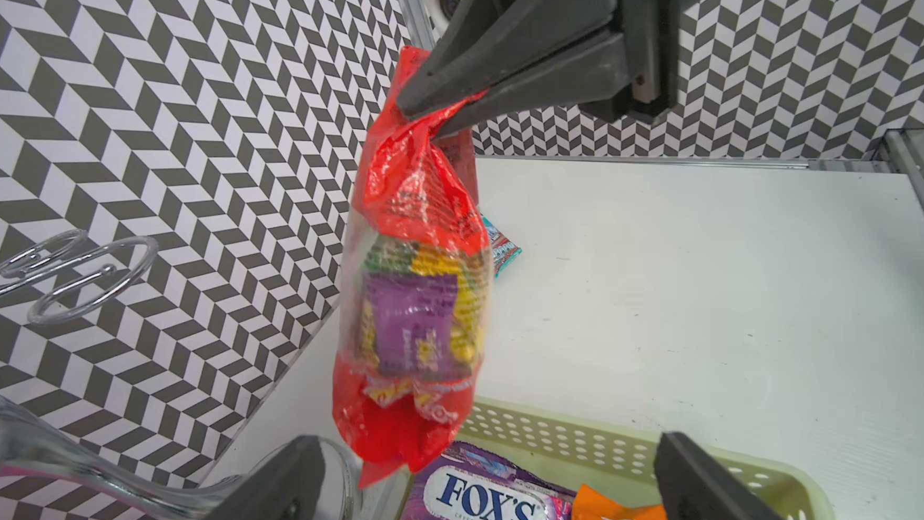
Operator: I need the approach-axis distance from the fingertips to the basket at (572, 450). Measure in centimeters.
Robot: approx. 13.0 cm
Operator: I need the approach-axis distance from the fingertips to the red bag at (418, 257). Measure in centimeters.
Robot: approx. 4.2 cm
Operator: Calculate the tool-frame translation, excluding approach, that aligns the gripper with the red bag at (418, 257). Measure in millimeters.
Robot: 18 mm left and 30 mm up
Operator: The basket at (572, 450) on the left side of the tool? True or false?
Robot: false
